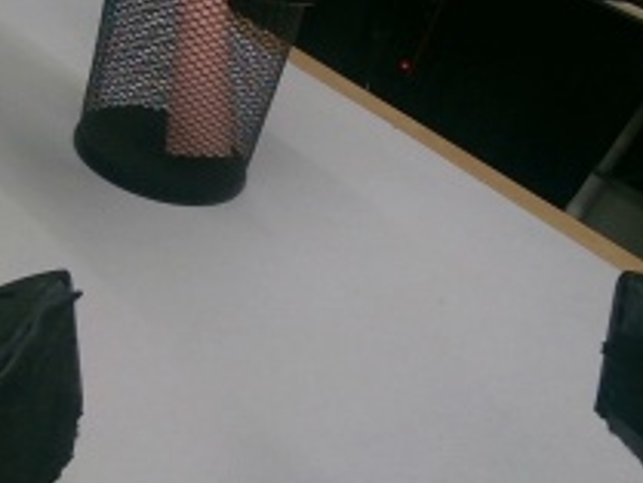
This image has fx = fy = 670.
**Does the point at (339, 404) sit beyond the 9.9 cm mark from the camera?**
yes

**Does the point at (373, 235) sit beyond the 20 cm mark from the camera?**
yes

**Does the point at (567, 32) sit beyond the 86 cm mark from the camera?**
yes

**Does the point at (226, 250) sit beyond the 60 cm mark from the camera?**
no

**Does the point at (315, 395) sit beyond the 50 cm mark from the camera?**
no

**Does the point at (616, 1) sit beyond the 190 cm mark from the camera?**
no

